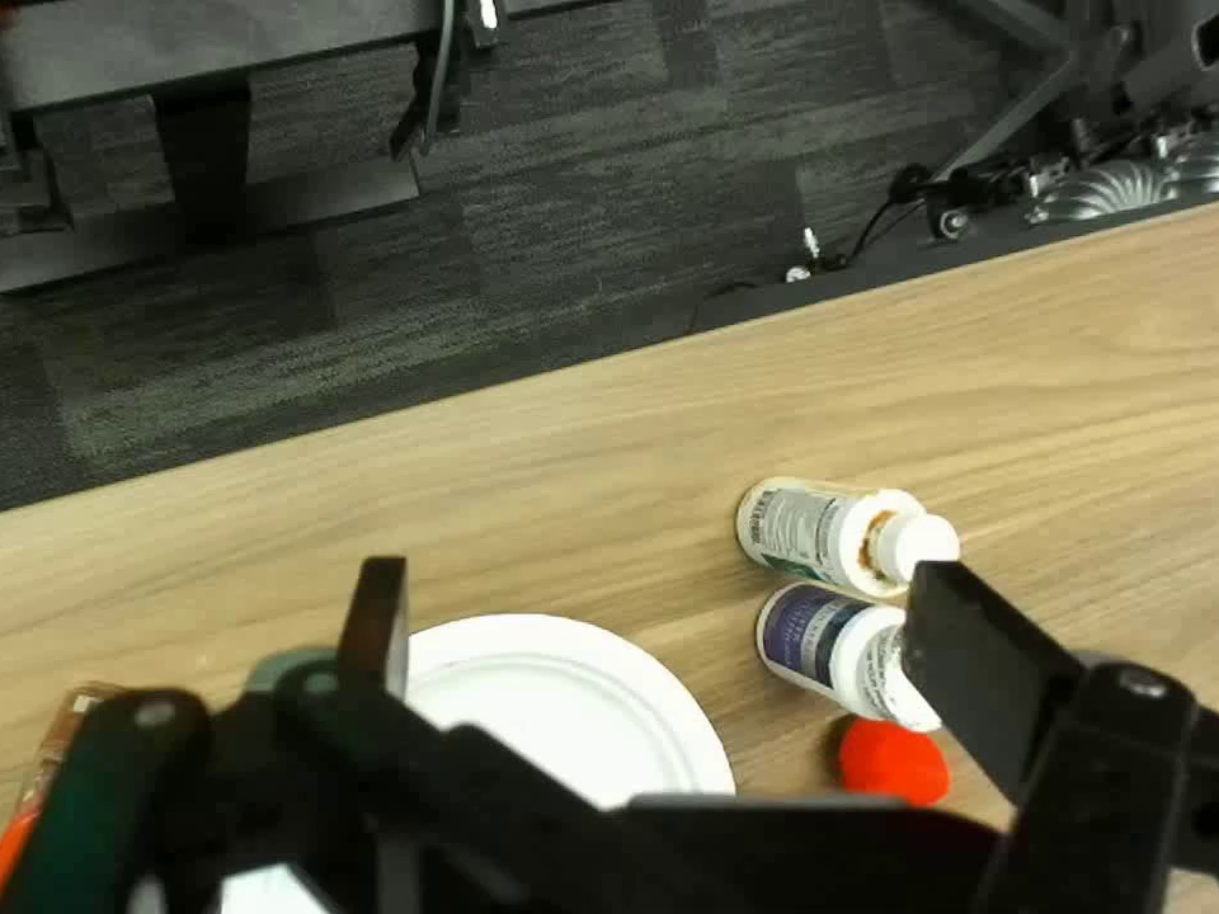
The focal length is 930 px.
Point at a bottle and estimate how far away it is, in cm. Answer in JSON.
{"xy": [843, 535], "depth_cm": 35.7}
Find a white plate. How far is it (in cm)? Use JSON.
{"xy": [539, 677], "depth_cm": 38.9}
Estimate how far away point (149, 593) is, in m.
0.357
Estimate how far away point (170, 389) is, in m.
1.380
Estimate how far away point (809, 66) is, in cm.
160.9
